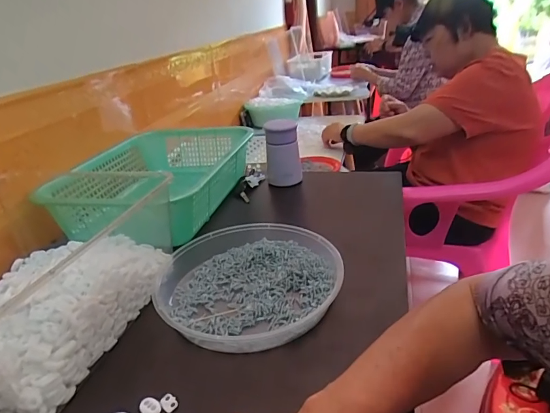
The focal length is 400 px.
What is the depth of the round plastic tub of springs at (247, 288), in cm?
50.9
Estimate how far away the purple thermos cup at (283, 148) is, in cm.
78.7
